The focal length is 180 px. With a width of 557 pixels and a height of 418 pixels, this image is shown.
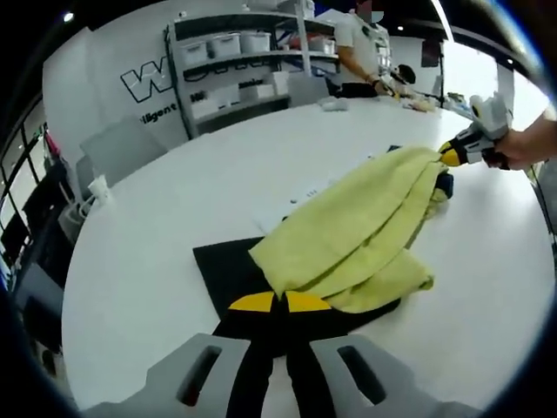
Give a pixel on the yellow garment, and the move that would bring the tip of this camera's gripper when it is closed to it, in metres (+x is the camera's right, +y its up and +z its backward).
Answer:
[352, 239], offset (0.064, 0.024, -0.026)

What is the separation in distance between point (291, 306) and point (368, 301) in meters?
0.071

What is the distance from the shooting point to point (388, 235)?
6.23 inches

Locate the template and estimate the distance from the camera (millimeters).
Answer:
(228, 274), 163 millimeters

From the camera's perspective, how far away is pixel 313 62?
2363 mm

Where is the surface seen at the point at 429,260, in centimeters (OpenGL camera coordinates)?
(16.0, -5.6, -14.7)

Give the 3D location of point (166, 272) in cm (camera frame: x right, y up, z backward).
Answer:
(-14.0, -7.7, -18.4)

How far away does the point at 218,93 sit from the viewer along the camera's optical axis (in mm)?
1625

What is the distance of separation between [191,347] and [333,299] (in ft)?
0.354

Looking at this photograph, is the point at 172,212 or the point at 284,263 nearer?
the point at 284,263

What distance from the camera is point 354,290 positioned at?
5.05 inches

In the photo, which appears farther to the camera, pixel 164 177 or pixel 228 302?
pixel 164 177

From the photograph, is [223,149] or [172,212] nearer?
[172,212]

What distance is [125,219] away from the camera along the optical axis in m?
0.289

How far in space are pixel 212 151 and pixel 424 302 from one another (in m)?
0.544

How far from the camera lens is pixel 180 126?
1.809 m

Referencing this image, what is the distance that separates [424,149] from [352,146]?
17.3 cm

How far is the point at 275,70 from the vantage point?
7.065 ft

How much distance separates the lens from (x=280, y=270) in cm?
13.3
